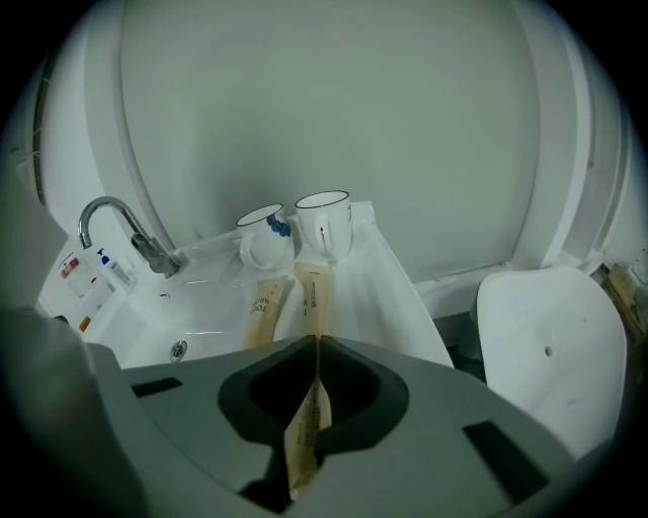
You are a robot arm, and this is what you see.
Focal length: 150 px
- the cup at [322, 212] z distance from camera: 7 inches
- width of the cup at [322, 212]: 3 inches
